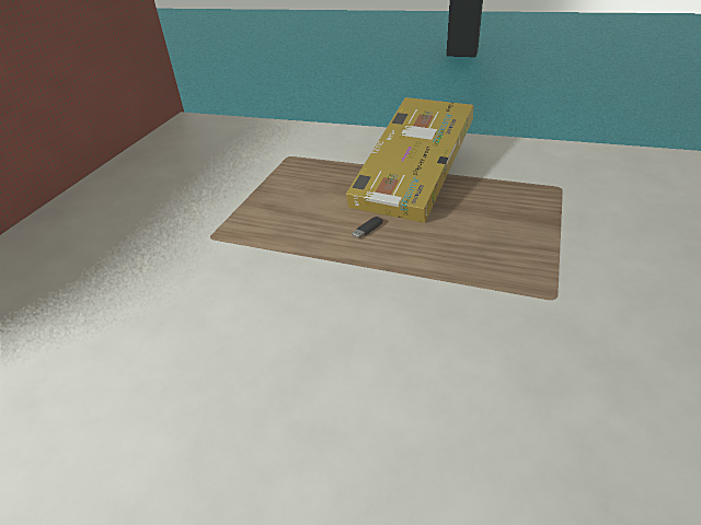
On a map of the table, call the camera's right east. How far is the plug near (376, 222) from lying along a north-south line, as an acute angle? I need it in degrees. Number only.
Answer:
45
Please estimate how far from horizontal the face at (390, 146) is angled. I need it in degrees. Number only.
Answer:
13
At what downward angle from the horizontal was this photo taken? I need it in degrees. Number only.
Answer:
38
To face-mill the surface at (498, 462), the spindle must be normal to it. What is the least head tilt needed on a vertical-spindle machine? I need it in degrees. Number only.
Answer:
0
